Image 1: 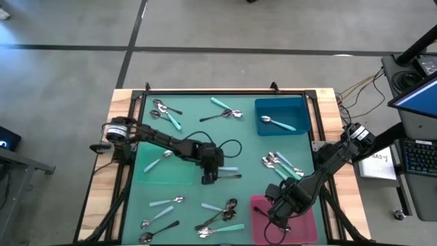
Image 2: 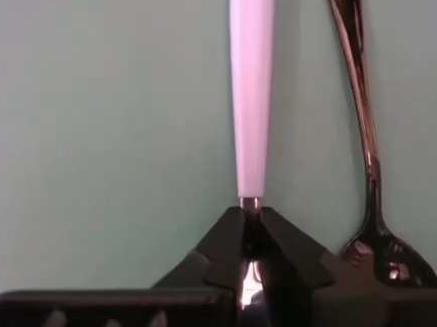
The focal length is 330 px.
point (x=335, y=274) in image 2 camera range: 6.2 cm
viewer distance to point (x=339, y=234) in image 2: 9.3 cm
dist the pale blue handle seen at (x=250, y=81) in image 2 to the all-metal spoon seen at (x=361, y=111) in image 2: 3.3 cm
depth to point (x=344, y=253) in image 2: 9.2 cm
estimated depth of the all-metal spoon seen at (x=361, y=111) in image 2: 9.3 cm
